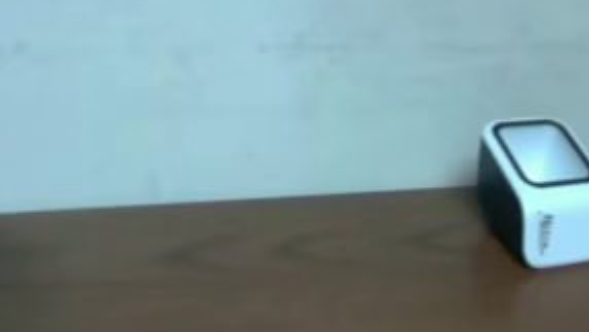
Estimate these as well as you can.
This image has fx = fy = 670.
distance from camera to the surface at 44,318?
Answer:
Depth: 48.3 cm.
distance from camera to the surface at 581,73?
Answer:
Depth: 61.5 cm.
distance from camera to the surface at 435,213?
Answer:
Depth: 60.7 cm.
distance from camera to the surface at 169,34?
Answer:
Depth: 58.1 cm.
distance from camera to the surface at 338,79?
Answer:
Depth: 60.3 cm.
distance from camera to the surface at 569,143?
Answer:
Depth: 53.8 cm.
